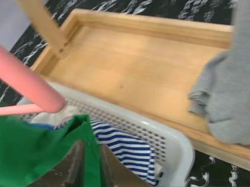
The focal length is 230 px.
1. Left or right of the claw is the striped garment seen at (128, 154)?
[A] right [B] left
[A] right
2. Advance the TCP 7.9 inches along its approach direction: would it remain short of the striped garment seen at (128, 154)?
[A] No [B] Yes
[A] No
